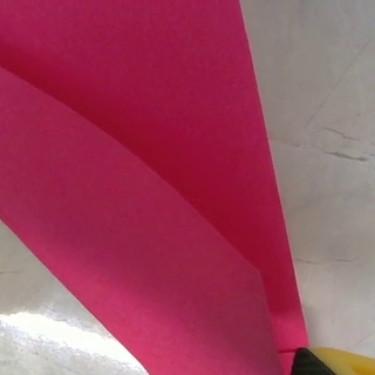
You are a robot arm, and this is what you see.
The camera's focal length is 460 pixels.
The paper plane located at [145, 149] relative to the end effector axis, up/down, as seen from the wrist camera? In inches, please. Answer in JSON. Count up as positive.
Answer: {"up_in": 1.5}
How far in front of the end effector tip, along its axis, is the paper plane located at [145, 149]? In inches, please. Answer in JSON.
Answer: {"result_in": 1.1}
